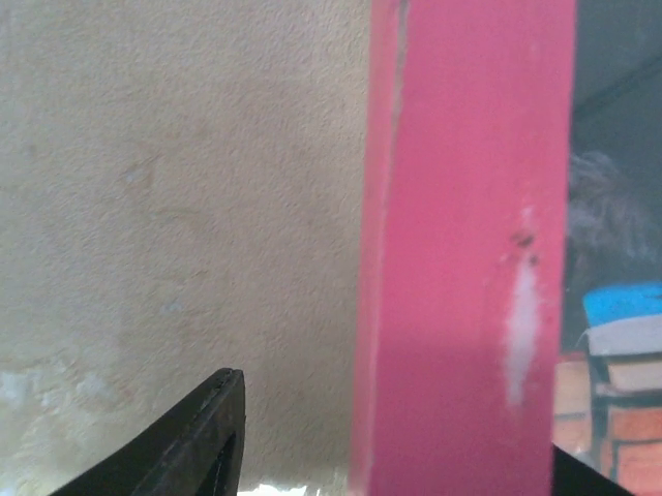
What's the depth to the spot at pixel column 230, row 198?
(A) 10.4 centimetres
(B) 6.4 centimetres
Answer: (A) 10.4 centimetres
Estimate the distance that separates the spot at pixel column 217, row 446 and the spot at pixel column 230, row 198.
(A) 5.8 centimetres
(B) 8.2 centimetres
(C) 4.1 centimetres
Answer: (A) 5.8 centimetres
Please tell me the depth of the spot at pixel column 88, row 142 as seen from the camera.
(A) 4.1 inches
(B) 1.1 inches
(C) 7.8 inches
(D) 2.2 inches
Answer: (A) 4.1 inches
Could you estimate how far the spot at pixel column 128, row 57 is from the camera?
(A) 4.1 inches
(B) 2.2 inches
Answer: (A) 4.1 inches
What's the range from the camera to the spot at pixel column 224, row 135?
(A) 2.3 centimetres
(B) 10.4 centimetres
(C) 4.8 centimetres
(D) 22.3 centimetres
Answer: (B) 10.4 centimetres
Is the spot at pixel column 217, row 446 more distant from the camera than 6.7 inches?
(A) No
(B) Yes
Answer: (A) No
